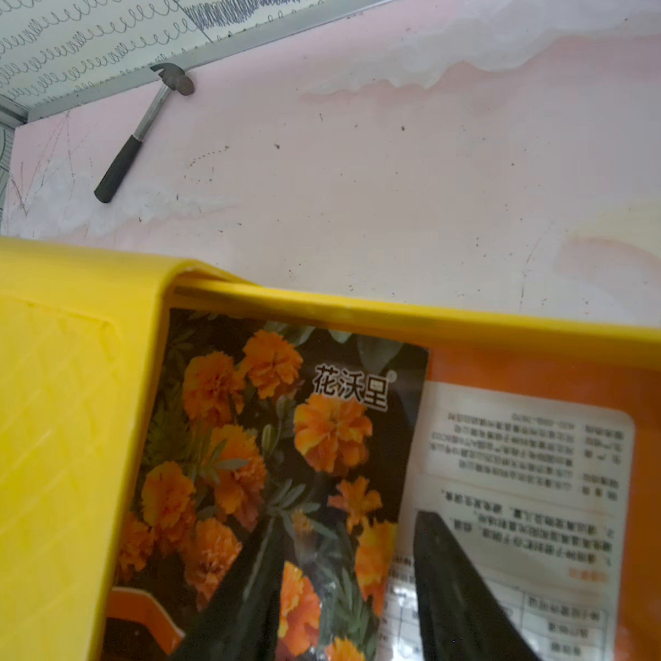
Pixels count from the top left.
Query: hmm, the seed bags @ (256, 435)... left of my hand or right?
Result: Left.
Query: What's the forward offset of the seed bags @ (256, 435) from the fingertips along the tool axis?
Result: Roughly 0.034 metres.
